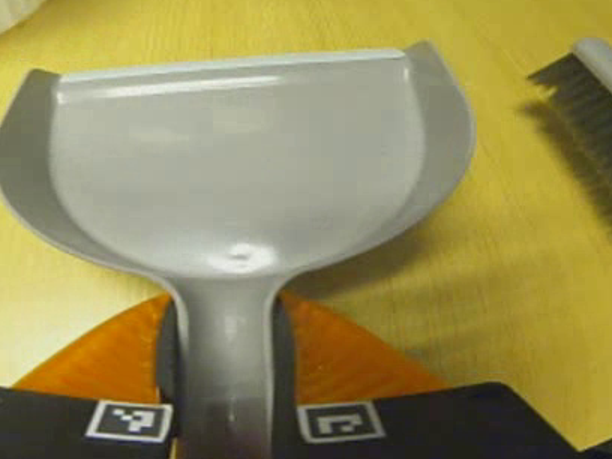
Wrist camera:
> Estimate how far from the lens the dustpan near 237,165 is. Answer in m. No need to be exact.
The depth is 0.18 metres.
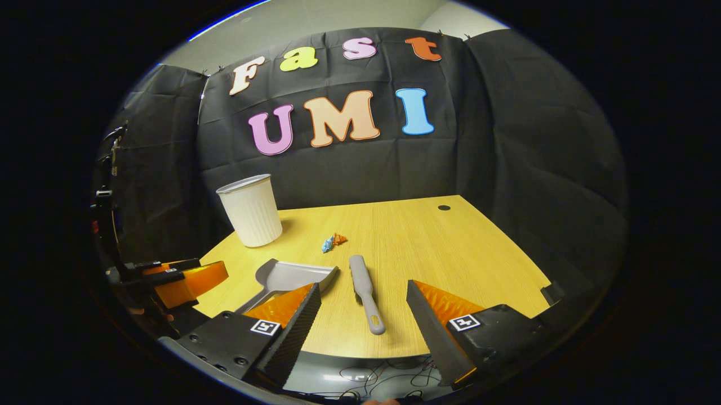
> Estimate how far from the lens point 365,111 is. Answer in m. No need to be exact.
The depth is 0.61 metres.
